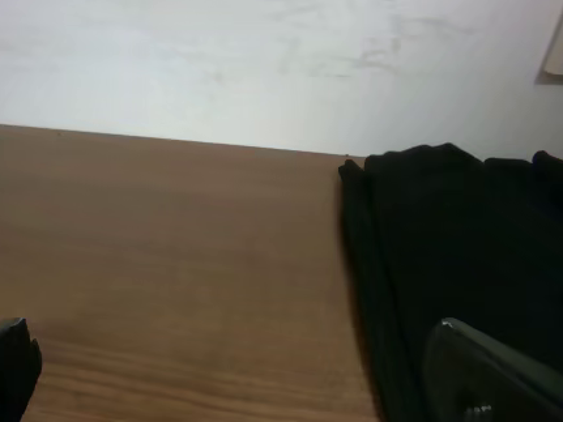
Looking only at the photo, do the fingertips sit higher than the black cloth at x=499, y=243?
No.
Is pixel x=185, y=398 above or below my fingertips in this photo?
In the photo, pixel x=185, y=398 is below the fingertips.
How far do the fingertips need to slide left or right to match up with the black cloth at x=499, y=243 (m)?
The lateral move that lines the hand up with the black cloth at x=499, y=243 is 0.262 m right.
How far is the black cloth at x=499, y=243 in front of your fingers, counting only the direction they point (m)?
Along where the gripper points, the separation between its tips and the black cloth at x=499, y=243 is 0.281 m.
